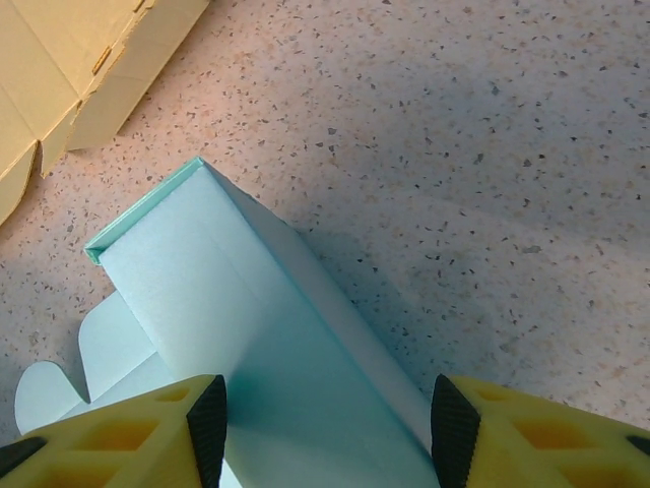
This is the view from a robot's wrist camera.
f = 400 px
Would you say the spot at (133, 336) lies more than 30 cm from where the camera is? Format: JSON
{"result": false}

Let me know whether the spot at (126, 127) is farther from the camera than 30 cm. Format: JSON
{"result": false}

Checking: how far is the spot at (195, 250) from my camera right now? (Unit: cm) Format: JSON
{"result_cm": 10.0}

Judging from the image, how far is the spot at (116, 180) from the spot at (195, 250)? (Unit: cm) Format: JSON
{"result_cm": 16.8}

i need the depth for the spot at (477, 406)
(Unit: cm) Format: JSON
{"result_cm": 7.3}

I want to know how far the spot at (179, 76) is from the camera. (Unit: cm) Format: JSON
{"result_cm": 22.7}

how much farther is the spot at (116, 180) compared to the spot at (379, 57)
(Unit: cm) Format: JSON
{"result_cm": 3.8}

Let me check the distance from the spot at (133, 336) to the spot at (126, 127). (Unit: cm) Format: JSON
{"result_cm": 12.2}

